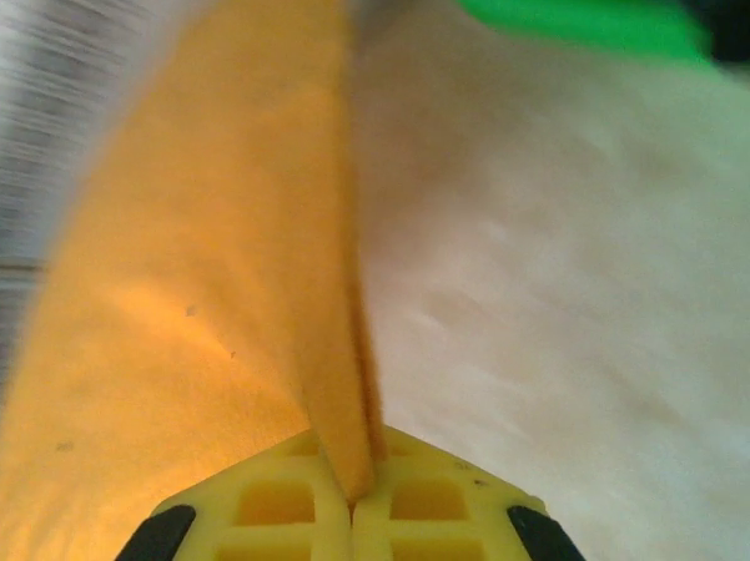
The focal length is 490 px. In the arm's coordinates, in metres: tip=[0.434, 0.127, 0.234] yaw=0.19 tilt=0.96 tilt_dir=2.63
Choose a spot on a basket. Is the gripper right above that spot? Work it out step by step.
Basket: pixel (552, 11)
Spot straight below the gripper: (684, 367)
Error right in the picture ~ -0.015 m
Error up in the picture ~ 0.158 m
Picture right, in the arm's axes = (cos(yaw), sin(yaw)) = (cos(0.19), sin(0.19)) = (0.982, 0.189)
Picture up, in the arm's axes = (-sin(yaw), cos(yaw)) = (-0.189, 0.982)
Move = error right * picture right + error up * picture up = -0.015 * (0.982, 0.189) + 0.158 * (-0.189, 0.982) = (-0.045, 0.152) m
New position = tip + move = (0.434, 0.127) + (-0.045, 0.152) = (0.389, 0.279) m
Distance to move = sqrt((-0.045)**2 + 0.152**2) = 0.159 m
Lined up (within 0.02 m)? 0.159 >= 0.02, so no
